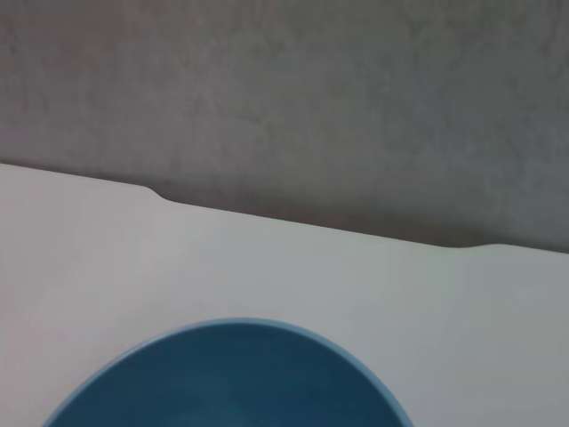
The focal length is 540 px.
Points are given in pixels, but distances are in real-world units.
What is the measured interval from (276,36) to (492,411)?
0.371 m

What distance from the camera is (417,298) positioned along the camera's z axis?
46.5 centimetres

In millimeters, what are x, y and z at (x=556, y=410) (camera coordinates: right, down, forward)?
(175, 129, 357)

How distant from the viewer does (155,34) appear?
563 millimetres

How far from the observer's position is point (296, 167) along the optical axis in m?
0.582

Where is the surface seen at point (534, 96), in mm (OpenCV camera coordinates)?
(210, -102, 468)

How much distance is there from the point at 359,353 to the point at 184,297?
16.2 cm

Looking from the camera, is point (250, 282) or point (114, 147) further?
point (114, 147)

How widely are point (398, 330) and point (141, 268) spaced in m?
0.246

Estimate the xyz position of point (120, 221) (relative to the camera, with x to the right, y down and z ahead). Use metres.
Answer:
(-0.186, 0.007, 0.592)

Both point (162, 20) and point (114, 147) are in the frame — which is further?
point (114, 147)

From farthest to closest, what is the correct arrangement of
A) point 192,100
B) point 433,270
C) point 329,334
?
point 192,100 > point 433,270 > point 329,334

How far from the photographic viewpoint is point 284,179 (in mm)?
595

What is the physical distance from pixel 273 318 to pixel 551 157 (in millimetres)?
289

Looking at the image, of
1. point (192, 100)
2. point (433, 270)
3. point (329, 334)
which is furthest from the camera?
point (192, 100)

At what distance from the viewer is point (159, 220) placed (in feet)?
1.943

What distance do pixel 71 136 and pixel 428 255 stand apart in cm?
45.4

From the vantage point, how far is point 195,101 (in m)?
0.586

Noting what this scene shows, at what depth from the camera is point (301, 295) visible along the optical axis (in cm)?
47.0

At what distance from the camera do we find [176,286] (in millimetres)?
486

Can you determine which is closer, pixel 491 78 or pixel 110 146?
pixel 491 78

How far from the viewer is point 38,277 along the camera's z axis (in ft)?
1.649

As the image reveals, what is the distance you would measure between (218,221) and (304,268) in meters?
0.129
